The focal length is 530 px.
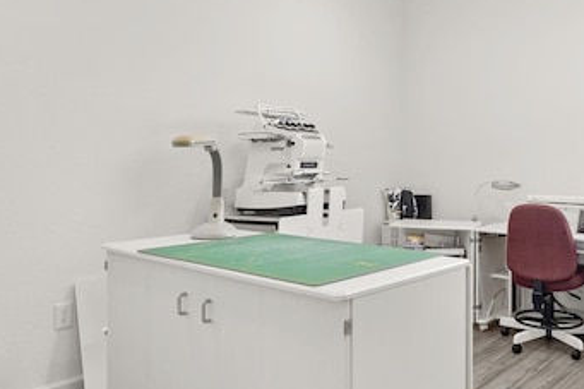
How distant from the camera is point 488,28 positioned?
4.38m

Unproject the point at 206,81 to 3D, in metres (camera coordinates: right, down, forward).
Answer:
(-0.53, -0.74, 3.64)

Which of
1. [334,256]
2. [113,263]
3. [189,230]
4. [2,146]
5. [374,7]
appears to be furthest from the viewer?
[374,7]

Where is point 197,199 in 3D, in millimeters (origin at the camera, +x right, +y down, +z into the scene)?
(-581, 33, 3627)

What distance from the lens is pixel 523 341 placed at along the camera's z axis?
349 centimetres

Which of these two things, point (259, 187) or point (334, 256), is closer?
point (334, 256)

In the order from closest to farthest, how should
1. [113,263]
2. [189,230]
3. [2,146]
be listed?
[113,263] < [2,146] < [189,230]

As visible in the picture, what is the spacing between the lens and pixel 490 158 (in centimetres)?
440

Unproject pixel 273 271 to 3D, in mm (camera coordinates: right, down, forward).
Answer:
(-48, 237, 1682)

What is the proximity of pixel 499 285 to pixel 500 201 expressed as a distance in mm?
717

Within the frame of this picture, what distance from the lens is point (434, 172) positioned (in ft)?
15.8

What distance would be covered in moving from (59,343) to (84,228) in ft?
2.02

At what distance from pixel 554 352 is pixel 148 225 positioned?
2755mm

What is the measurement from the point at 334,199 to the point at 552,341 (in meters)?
1.86

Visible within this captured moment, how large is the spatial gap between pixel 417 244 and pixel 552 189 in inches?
46.5

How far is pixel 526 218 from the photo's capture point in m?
3.32

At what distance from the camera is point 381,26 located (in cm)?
484

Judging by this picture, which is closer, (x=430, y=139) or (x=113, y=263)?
(x=113, y=263)

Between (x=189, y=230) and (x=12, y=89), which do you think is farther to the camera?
(x=189, y=230)

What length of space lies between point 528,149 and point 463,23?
1.31 m

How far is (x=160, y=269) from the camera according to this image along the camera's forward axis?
206 cm

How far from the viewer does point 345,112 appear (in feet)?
14.9

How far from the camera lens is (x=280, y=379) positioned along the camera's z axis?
61.8 inches
